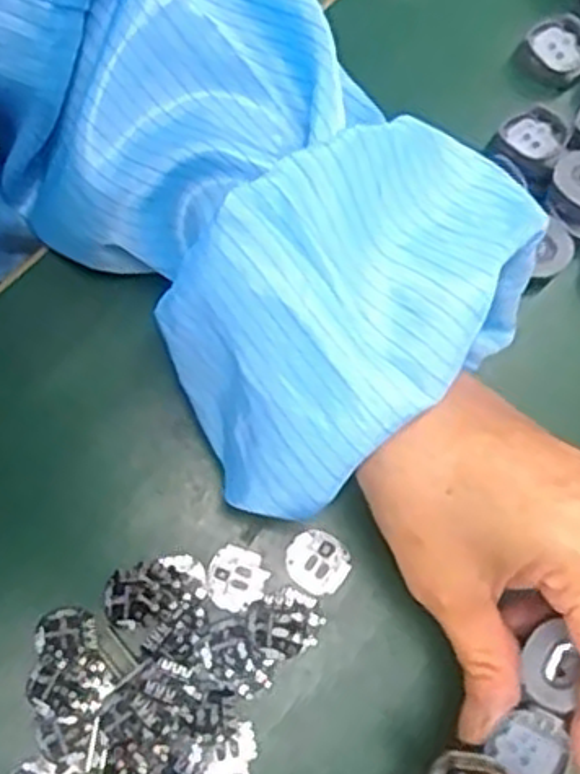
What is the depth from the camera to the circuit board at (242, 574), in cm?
36.6
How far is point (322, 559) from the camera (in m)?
0.36
